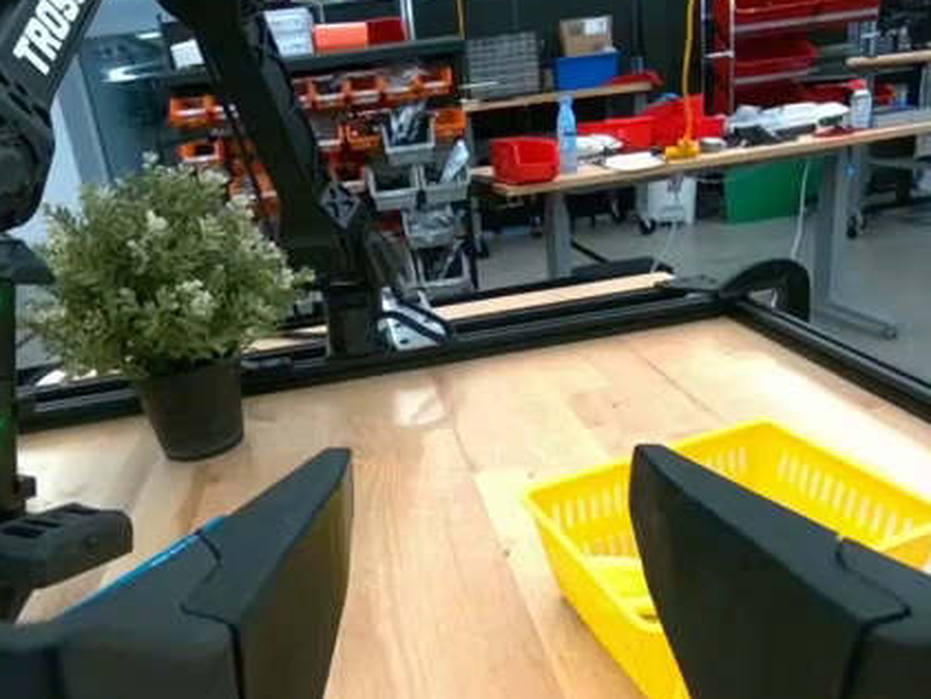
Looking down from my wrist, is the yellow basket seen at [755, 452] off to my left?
Nope
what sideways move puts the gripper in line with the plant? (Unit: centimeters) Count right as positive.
-17.0
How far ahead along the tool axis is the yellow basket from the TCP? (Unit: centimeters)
24.3
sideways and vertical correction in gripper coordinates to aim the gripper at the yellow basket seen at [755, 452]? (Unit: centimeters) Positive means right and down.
[16.8, 12.9]
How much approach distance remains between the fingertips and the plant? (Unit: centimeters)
35.5
